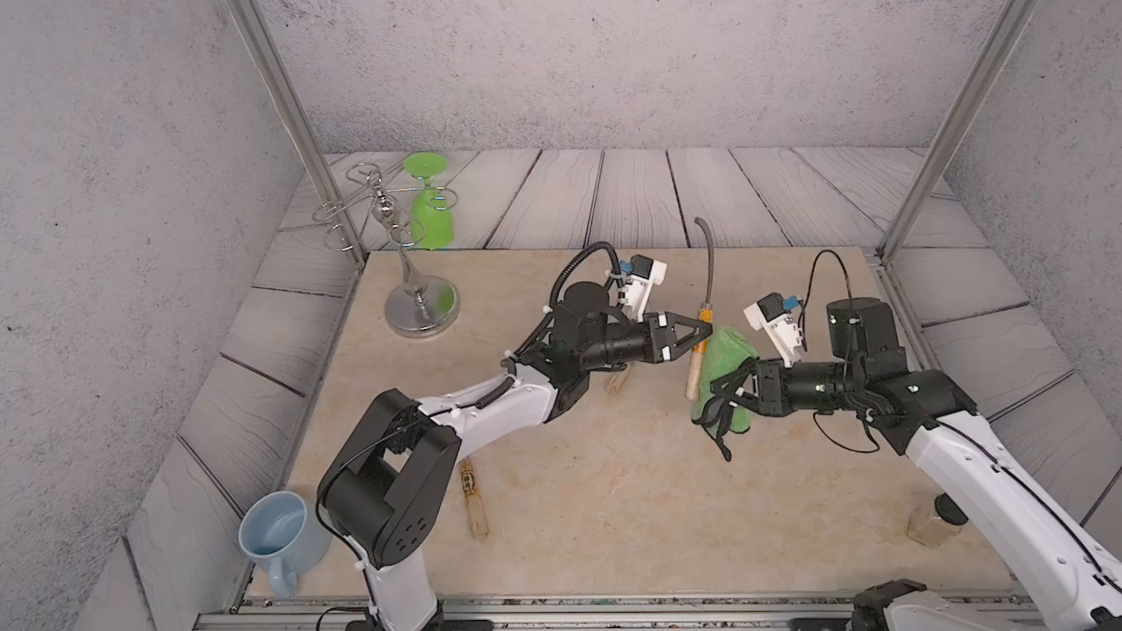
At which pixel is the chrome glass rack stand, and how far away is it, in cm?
(425, 308), 113.5 cm
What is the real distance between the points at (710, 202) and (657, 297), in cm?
50.2
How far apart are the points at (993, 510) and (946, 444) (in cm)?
6.0
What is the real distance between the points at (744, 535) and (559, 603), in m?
0.29
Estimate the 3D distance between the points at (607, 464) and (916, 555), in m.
0.48
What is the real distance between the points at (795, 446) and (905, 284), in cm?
53.2
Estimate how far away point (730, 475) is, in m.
0.91
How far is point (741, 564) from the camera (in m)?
0.82
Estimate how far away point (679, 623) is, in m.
0.78
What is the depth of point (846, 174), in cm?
112.6
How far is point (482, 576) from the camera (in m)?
0.82
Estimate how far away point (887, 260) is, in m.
1.26
